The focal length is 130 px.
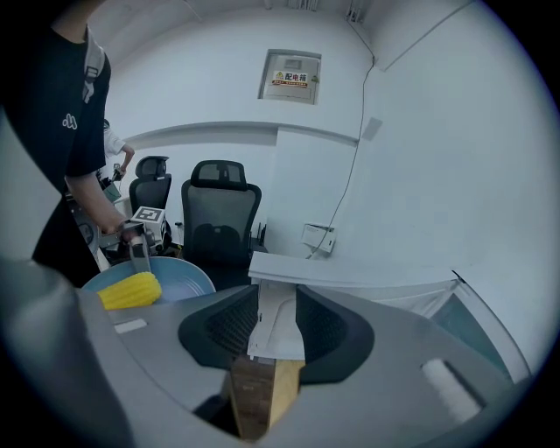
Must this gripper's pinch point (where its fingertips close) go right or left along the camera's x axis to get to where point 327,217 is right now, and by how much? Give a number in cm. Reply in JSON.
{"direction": "right", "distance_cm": 47.6}

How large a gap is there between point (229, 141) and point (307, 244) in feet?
4.087

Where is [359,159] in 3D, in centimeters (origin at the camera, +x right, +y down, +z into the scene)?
(70.8, -53.0, 97.0)

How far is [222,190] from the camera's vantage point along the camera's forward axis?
80.3 cm

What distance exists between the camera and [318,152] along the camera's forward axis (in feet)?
3.404

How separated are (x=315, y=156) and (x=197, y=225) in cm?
107.4

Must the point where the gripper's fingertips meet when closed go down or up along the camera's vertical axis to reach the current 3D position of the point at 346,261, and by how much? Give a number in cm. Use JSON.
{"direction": "down", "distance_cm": 27.5}

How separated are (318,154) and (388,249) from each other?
90.0 centimetres

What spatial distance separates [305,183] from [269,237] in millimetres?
626

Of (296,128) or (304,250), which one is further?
(304,250)

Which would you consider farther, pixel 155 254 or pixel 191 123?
pixel 191 123

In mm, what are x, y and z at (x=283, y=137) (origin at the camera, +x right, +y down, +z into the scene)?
(62, -729, 1041)

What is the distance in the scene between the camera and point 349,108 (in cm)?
85.8

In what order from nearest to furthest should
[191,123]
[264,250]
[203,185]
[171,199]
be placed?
[264,250]
[203,185]
[191,123]
[171,199]

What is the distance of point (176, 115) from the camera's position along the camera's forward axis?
933mm

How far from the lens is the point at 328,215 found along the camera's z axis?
117.0 cm

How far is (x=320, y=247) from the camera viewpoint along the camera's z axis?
1.227 meters

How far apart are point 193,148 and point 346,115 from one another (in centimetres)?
149.0

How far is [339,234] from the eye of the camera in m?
1.170

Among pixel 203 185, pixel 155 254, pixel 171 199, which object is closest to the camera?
pixel 155 254

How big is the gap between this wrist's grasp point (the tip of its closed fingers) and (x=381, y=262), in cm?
80.8

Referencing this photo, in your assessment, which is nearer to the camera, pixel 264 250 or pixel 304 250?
pixel 264 250

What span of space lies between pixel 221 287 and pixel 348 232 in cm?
103.6

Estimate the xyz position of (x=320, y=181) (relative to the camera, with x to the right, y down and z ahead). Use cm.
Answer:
(38.3, -34.7, 109.8)

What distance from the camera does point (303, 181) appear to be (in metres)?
1.116

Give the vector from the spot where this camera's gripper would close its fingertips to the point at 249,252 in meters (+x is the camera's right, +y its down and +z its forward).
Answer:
(-0.182, 0.165, 0.793)

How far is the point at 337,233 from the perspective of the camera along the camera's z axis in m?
1.209
